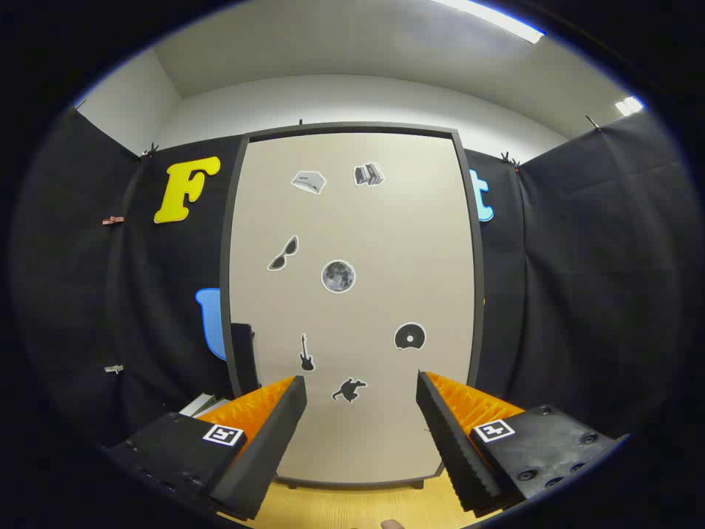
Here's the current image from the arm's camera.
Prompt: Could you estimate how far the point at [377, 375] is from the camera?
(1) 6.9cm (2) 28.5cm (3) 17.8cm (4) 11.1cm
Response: (2)

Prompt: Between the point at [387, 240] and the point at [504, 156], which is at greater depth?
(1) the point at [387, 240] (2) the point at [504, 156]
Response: (2)

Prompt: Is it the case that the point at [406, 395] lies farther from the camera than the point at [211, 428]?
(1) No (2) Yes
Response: (2)

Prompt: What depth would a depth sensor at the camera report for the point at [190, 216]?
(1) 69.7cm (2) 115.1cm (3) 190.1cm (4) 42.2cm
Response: (1)

